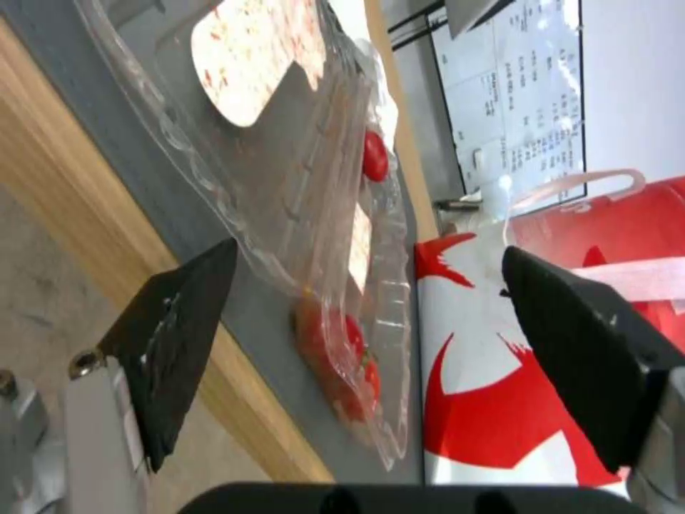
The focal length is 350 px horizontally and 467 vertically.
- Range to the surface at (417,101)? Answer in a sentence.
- Its depth is about 319 cm.
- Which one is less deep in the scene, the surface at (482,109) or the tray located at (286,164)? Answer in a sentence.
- The tray located at (286,164) is in front.
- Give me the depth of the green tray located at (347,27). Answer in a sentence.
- I don't see any green tray in this image.
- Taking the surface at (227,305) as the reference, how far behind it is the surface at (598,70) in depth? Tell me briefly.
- Around 241 cm deeper.
